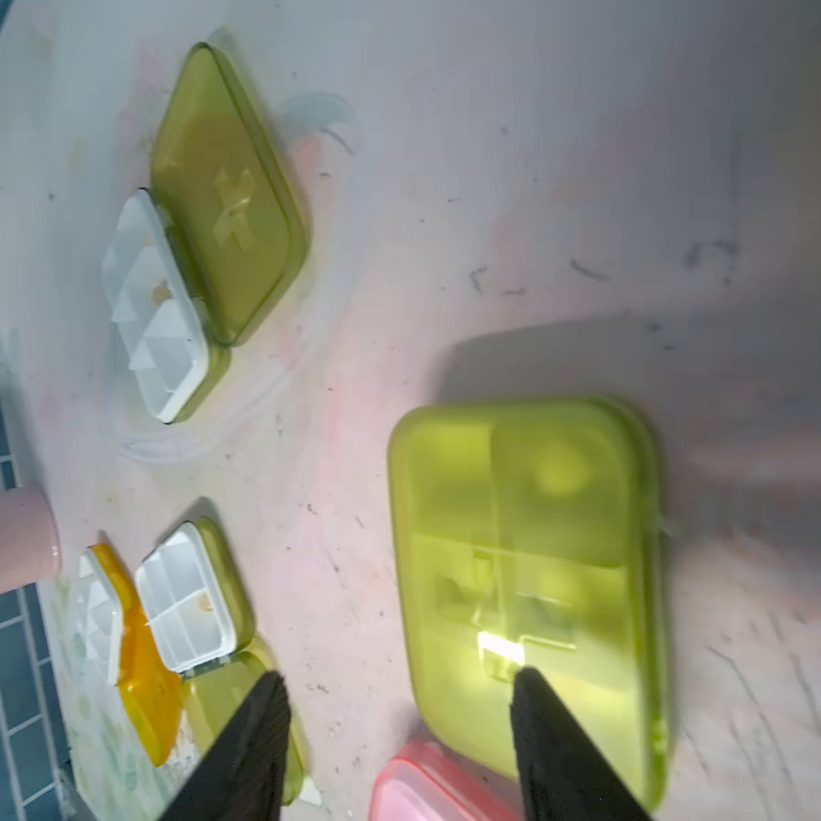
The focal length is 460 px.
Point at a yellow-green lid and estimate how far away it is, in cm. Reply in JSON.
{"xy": [224, 192], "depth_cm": 19.2}
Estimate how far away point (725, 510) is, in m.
0.10
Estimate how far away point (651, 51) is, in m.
0.10
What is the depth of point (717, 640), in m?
0.11
